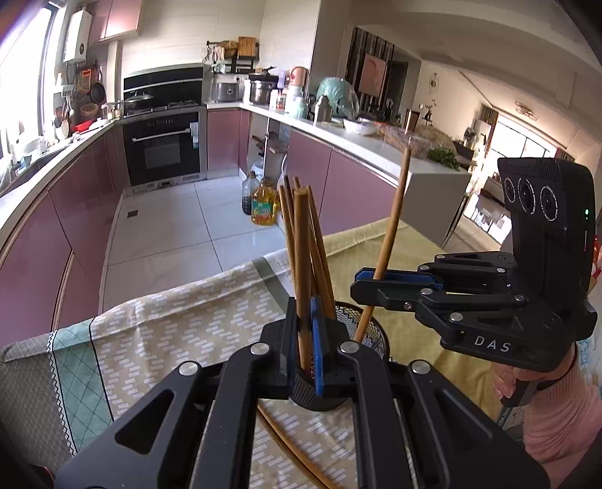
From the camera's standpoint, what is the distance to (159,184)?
6.362ft

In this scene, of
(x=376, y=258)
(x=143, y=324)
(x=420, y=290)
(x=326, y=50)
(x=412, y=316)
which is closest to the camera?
(x=420, y=290)

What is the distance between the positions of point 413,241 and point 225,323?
42.3cm

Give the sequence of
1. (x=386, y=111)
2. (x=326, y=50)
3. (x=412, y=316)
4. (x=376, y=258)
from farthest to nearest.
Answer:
(x=386, y=111)
(x=326, y=50)
(x=376, y=258)
(x=412, y=316)

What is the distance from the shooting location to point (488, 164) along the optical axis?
4.457 metres

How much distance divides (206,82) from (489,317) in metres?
2.790

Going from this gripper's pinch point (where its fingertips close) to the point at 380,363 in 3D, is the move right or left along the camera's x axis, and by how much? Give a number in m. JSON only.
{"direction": "right", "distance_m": 0.027}

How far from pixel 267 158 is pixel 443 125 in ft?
15.714

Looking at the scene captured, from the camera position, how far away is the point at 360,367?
68 mm

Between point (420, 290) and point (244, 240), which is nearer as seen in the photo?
point (420, 290)

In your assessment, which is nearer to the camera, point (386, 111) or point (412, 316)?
point (412, 316)

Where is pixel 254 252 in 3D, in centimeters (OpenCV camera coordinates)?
(-31.4, 5.4, 148.9)

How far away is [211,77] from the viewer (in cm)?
189.9

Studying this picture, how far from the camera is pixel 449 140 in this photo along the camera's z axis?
1865 mm

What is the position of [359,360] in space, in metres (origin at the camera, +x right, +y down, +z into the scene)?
(0.020, 0.040, 0.072)

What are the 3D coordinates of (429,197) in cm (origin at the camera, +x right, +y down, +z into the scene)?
(48.9, -17.8, 78.6)

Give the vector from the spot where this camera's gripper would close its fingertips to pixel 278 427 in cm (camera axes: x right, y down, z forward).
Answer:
(-2.4, 15.8, 5.6)

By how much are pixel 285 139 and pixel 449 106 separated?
16.163 ft

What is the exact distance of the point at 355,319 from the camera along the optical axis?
21.2cm

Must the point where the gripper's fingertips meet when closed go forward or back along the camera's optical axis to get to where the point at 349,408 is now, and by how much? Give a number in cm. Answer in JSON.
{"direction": "forward", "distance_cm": 8.1}

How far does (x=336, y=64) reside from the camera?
1.421 m

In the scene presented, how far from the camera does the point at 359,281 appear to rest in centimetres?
14.3

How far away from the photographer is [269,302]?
315 millimetres

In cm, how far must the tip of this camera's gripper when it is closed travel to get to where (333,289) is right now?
22.9

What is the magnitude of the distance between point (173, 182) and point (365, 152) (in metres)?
1.973

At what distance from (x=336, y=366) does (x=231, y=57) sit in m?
2.877

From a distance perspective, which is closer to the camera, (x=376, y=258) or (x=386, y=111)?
(x=376, y=258)
